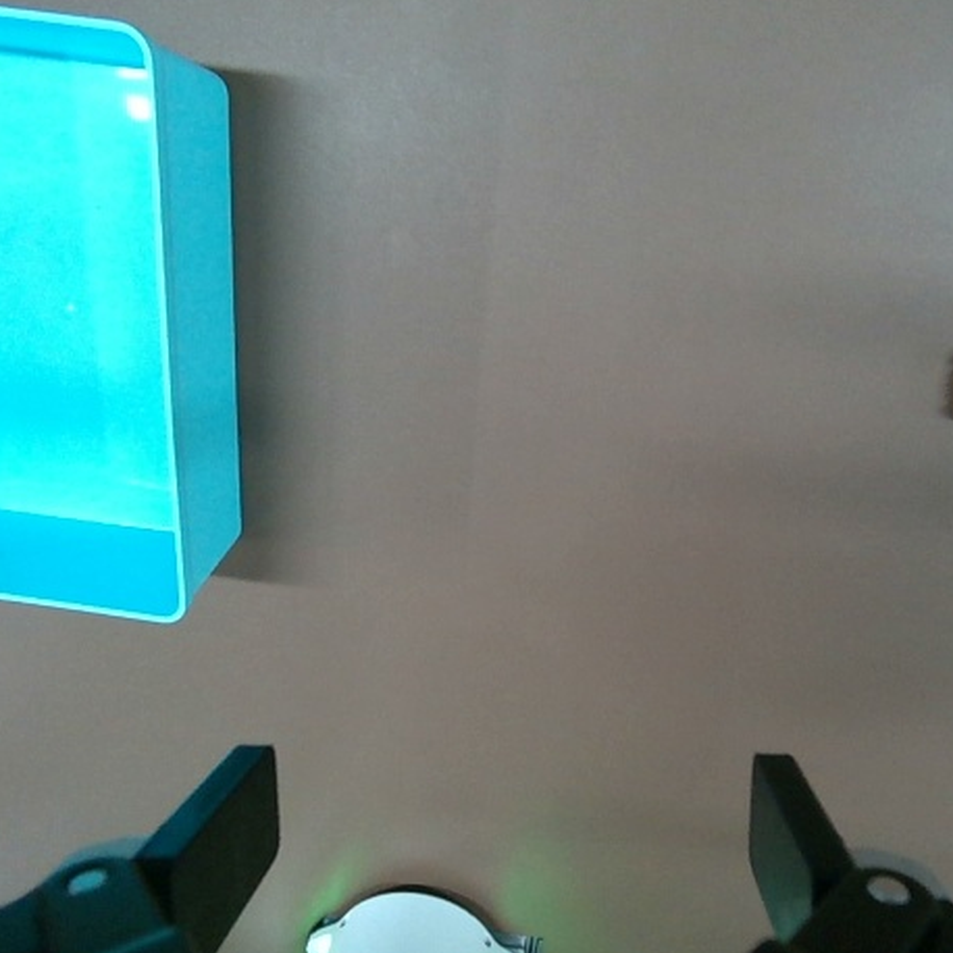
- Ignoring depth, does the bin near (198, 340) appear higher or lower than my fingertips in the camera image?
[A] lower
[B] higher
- B
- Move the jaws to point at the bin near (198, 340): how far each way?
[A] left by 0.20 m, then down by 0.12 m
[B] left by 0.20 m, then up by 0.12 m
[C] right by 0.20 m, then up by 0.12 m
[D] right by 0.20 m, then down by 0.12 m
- B
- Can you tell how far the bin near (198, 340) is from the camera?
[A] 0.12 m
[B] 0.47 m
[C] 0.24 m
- B
